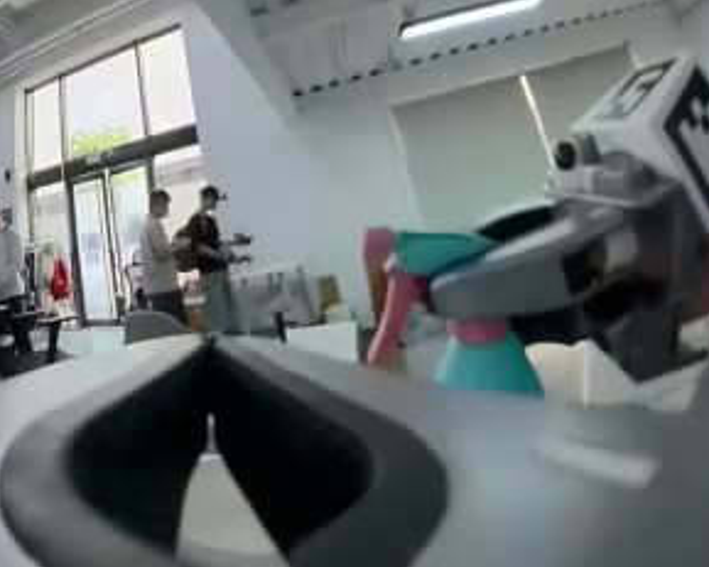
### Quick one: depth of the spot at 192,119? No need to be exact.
15 feet.

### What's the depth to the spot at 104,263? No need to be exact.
16 feet.

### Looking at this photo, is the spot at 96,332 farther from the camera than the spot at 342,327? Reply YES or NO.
YES.

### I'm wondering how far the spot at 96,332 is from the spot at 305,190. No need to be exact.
12 feet.

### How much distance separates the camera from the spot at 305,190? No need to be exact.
15 feet.

